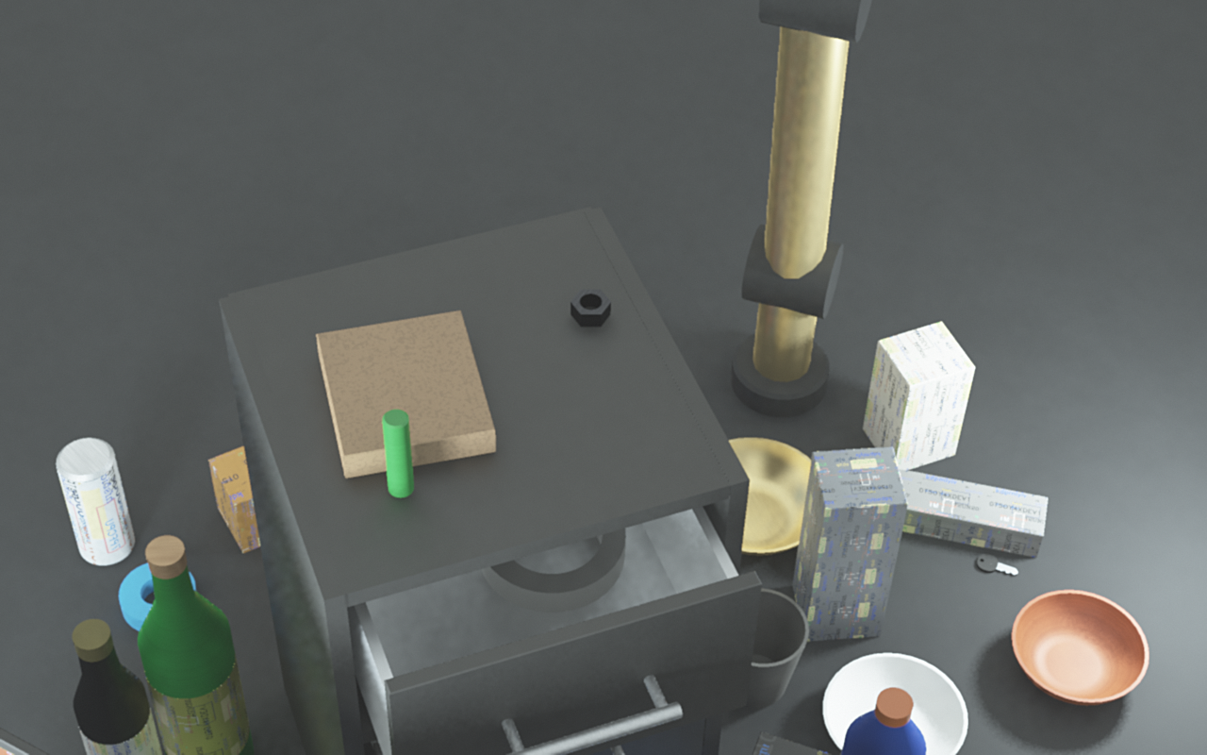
Comparing how far the box at (407, 381) and the key at (993, 565) are from the camera, the nearer is the box.
Measured from the camera, the bottle at (110, 697) is 5 feet away.
The camera is separated from the can at (95, 501) by 6 feet.
Of the spot at pixel (914, 279) and the spot at pixel (124, 737), the lower depth value goes to the spot at pixel (124, 737).
Of the spot at pixel (331, 135) and the spot at pixel (405, 446), nearest the camera position is the spot at pixel (405, 446).
The photo places the spot at pixel (131, 327) at a depth of 7 feet.
Along the camera's viewing axis, the spot at pixel (212, 403) is 7 feet out.
